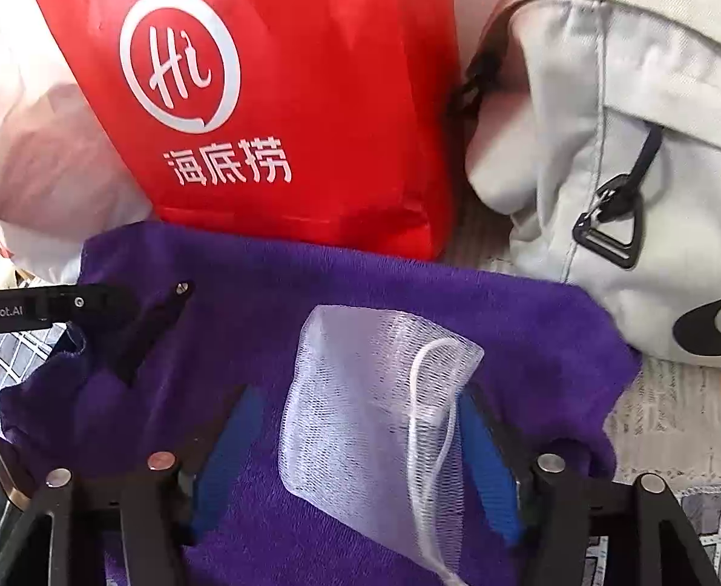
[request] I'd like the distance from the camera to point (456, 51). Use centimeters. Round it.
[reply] 18 centimeters
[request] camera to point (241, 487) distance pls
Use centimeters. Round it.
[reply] 16 centimeters
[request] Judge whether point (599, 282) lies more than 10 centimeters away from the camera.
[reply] yes
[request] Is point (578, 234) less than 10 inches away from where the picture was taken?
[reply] yes
